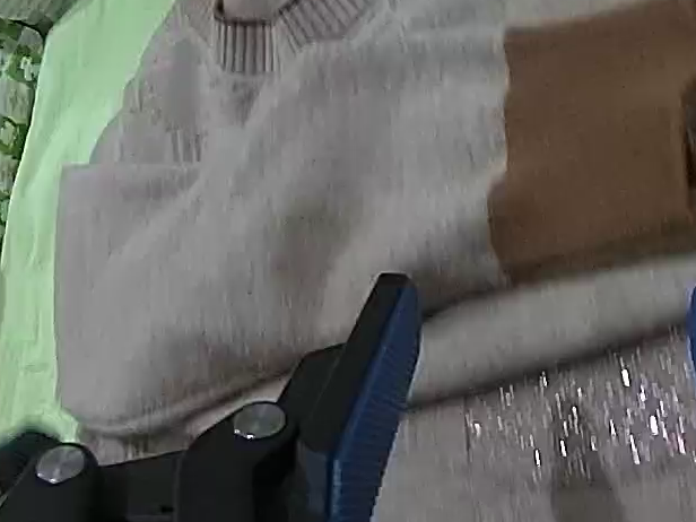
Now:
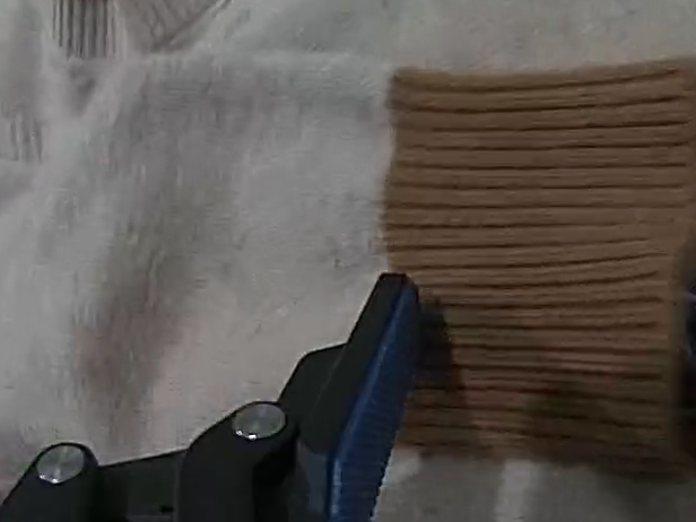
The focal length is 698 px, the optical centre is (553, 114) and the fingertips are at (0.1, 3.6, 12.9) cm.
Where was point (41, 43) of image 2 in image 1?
[200, 69]
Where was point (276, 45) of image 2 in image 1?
[419, 29]
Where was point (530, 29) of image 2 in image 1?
out of view
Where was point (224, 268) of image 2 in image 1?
[385, 183]
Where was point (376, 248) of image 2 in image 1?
[500, 144]
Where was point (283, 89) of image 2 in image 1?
[428, 53]
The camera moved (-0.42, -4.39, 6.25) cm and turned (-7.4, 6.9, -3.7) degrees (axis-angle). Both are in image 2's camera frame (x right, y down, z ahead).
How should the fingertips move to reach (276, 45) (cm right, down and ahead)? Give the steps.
Same point in image 1: (419, 29)
Lens distortion: large, but it has little effect on this depth
Without the rotation = (419, 29) rotated by (7.4, -6.9, 3.7) degrees = (334, -81)
Disparity in y = -81 − 45 = -126 px
Pixels from centre = -81 − 114 = -195 px
Depth = (focal length × move down − pixels from centre × move ahead) / disparity = (698 × (-4.39) − (-195) × 6.25) / (-126) = (-3064.22 − (-1218.75)) / (-126) = -1845.47 / (-126) = 14.6 cm
Right of the camera ≈ -6.2 cm
Down from the camera ≈ -1.5 cm
Offset = (right, down, depth) − fingertips = (-6.2, -1.5, 14.6) − (0.1, 3.6, 12.9) = (-6.3, -5.1, 1.7) cm
Between the fingers? no
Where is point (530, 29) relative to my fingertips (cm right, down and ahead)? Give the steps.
Same point in image 1: out of view, so can't triangulate
Depth ≈ 12.5 cm
Right of the camera = (x − centre x) × depth / focal length = (530 − 553) × 12.5 / 698 = -0.4 cm
Down from the camera = (y − centre y) × depth / focal length = (29 − 114) × 12.5 / 698 = -1.5 cm
Offset = (right, down, depth) − fingertips = (-0.4, -1.5, 12.5) − (0.1, 3.6, 12.9) = (-0.5, -5.1, -0.4) cm
Between the fingers? no
